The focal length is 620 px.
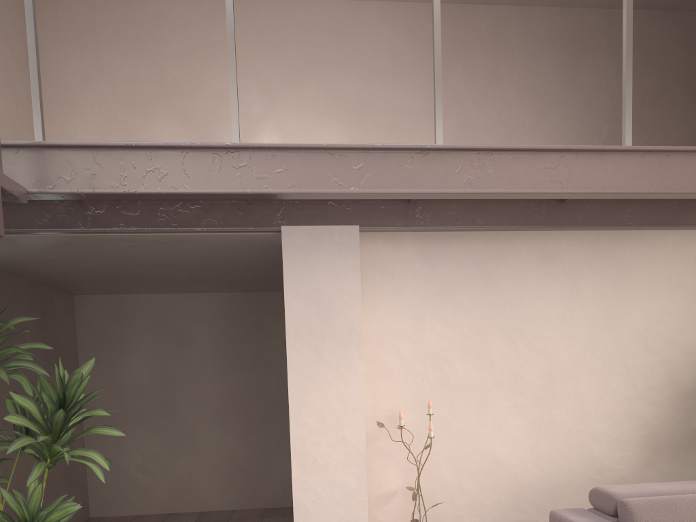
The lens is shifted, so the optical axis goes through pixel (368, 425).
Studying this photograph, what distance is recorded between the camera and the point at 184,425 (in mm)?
5707

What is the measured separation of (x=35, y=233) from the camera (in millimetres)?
3163

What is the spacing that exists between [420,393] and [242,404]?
2.70 metres

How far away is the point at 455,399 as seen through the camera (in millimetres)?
3505

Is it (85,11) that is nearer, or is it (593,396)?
(593,396)

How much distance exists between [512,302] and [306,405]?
4.30 feet

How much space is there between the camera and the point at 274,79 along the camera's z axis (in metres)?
4.97

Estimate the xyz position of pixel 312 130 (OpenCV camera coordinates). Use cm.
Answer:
(-46, -242, 504)

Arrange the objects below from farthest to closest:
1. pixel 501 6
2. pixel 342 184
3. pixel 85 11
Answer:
1. pixel 501 6
2. pixel 85 11
3. pixel 342 184

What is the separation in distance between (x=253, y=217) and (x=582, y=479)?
2.38m

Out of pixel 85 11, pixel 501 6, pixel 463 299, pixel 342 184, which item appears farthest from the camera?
pixel 501 6

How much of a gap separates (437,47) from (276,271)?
7.22 feet

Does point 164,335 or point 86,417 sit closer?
point 86,417

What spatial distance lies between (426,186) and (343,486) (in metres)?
1.55

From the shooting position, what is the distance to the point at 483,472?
11.7ft

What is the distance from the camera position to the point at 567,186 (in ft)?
9.03

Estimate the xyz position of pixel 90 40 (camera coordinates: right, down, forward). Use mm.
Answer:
(-2166, -3000, 4798)

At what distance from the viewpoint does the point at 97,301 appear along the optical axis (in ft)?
18.1

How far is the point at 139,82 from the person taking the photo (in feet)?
16.0

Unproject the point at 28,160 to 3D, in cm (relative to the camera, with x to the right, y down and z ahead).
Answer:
(-138, -108, 250)

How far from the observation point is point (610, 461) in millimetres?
3639

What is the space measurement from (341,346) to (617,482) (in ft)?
6.02

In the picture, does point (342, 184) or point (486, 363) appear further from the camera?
point (486, 363)
